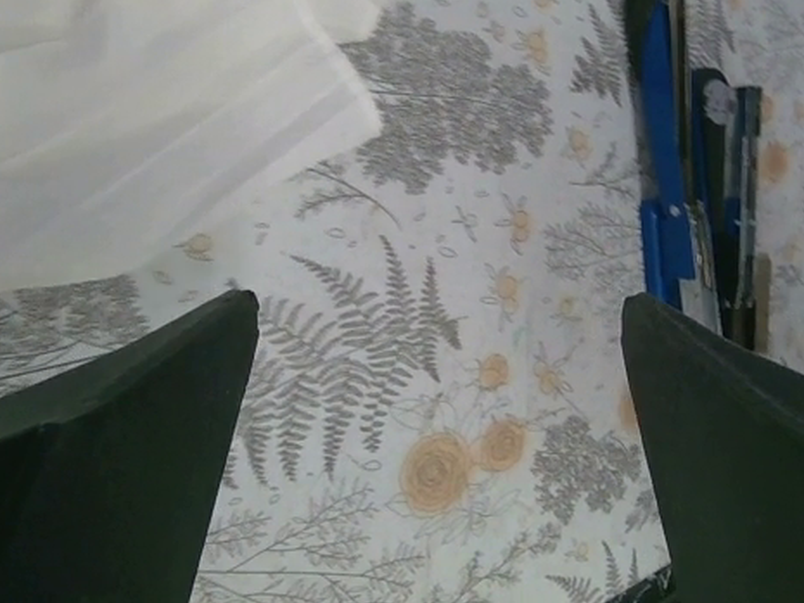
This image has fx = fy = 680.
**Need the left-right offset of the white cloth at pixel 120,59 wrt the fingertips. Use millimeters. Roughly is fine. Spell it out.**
left by one hundred seven millimetres

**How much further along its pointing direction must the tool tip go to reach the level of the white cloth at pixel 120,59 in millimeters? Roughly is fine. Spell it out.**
one hundred three millimetres

